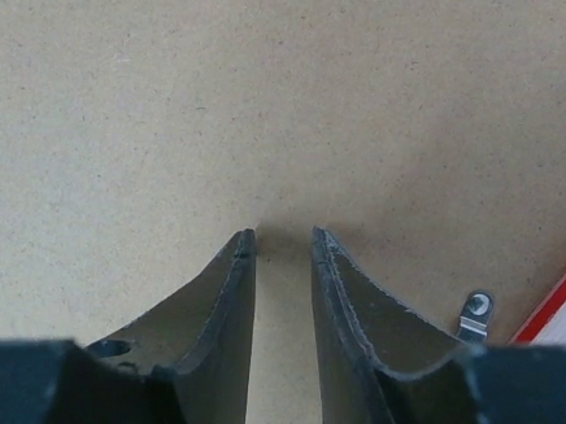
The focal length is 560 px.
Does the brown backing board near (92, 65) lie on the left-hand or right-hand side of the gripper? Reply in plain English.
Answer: Relative to my fingers, the brown backing board near (92, 65) is on my left.
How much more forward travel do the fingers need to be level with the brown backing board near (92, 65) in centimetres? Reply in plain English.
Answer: The along-axis distance from the fingertips to the brown backing board near (92, 65) works out to 4.1 centimeters.
